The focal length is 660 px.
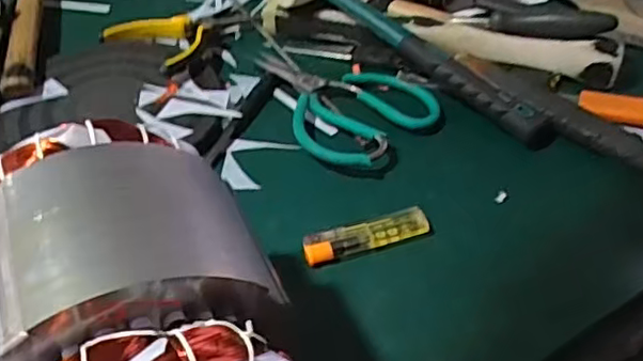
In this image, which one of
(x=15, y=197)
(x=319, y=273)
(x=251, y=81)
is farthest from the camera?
(x=251, y=81)

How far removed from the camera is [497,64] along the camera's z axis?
1.825 ft

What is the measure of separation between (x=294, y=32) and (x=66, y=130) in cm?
34.5

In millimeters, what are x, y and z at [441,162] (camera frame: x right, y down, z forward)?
(92, -13, 503)

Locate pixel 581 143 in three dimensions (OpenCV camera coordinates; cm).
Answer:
(19.8, -2.8, 50.2)

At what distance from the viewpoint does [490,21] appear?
0.59 meters

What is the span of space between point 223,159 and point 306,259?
13.1 centimetres

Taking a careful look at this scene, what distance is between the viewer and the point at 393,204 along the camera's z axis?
480 millimetres

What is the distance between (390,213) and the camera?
0.47 meters

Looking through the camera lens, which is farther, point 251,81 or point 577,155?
point 251,81

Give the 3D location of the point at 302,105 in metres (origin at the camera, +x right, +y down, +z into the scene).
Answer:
(-0.015, -0.062, 0.545)

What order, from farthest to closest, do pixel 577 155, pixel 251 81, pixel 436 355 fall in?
pixel 251 81
pixel 577 155
pixel 436 355

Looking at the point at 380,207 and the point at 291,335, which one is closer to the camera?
the point at 291,335

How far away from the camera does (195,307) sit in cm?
28.1

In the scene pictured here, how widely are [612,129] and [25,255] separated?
41.9cm

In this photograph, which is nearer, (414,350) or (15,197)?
(15,197)

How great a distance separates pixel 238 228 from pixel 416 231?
169 millimetres

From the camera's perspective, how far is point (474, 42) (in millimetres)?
580

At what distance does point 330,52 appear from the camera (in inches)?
24.46

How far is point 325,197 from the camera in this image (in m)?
0.49

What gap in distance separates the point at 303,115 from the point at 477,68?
0.15 meters

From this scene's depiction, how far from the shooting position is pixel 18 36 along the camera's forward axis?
0.61m

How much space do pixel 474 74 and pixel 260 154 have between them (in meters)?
0.19
